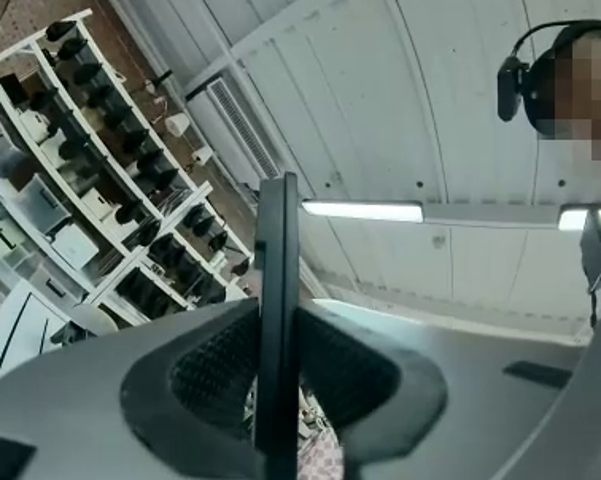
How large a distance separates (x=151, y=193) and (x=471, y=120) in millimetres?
2938

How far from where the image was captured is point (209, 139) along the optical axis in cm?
293.8

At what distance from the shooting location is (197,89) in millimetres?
2428

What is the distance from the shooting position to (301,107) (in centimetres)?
224.8

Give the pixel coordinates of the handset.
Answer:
(277, 312)

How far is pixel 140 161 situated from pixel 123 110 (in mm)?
511

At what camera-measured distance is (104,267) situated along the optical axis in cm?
225.5

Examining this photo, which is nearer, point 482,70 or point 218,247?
point 482,70

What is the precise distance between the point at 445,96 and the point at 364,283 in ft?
12.107

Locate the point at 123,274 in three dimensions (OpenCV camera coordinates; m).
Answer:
(-1.624, 0.395, 1.948)

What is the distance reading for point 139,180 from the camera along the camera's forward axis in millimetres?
1991

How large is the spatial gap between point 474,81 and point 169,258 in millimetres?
3025

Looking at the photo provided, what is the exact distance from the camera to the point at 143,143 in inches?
75.82

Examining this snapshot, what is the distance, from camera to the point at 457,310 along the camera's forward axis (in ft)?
11.589

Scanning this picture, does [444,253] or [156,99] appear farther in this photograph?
[444,253]

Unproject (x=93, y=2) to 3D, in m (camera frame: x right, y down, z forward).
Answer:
(-2.589, -2.788, 1.370)

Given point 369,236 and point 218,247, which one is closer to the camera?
point 218,247

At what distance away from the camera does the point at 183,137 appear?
2821 mm
